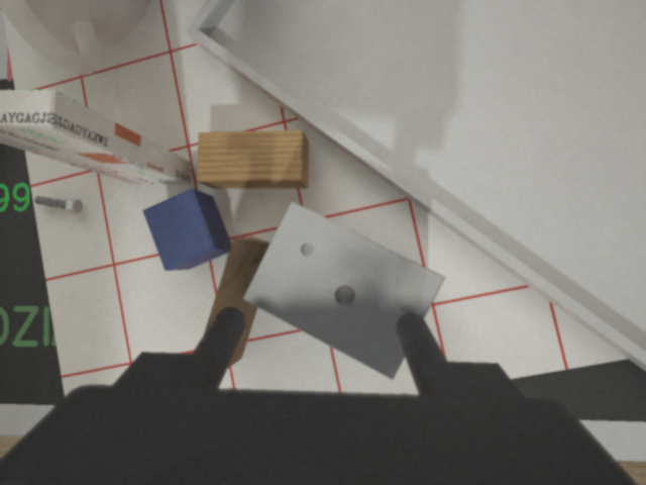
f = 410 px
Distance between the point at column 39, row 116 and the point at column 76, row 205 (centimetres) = 12
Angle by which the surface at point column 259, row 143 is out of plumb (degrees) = 90
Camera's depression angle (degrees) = 82
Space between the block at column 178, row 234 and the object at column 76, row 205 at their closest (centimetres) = 5
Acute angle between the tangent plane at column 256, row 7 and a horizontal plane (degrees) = 0
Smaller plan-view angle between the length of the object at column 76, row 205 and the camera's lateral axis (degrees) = 9
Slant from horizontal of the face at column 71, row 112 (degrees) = 90
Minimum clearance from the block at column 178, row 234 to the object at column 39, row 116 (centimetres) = 1
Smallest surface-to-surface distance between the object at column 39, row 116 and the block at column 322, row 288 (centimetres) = 7
